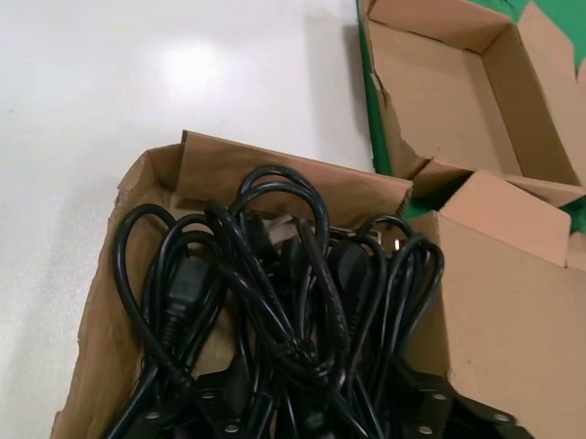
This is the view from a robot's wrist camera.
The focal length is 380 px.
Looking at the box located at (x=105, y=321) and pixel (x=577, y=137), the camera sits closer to the box located at (x=105, y=321).
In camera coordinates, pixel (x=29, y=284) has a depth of 0.238 meters.
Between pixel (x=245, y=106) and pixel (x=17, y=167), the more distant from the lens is pixel (x=245, y=106).
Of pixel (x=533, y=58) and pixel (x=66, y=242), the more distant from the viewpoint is pixel (x=533, y=58).
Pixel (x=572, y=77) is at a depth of 0.548 meters.
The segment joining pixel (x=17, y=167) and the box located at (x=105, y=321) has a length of 0.147 meters.
